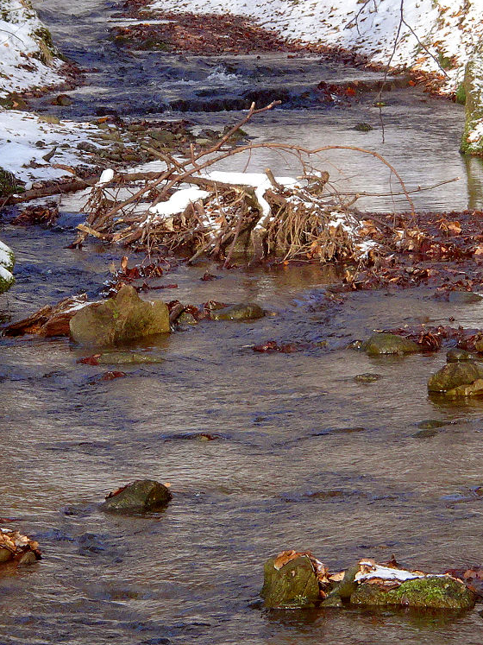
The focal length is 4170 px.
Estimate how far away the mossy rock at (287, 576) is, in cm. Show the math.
Endpoints: (263, 581), (321, 581)
Actual size ≈ 16.3 cm
Size in the image = 321 - 263 = 58 px
Depth = focal length · actual size / size in the image = 4170 · 16.3 / 58 = 1171.9 cm
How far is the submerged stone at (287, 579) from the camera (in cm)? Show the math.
Endpoints: (263, 582), (321, 582)
Actual size ≈ 16.4 cm
Size in the image = 321 - 263 = 58 px
Depth = focal length · actual size / size in the image = 4170 · 16.4 / 58 = 1179.1 cm
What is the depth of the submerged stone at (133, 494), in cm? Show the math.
Endpoints: (105, 499), (172, 496)
Actual size ≈ 21.8 cm
Size in the image = √((172 - 105)² + (499 - 496)²) = 67 px
Depth = focal length · actual size / size in the image = 4170 · 21.8 / 67 = 1356.8 cm
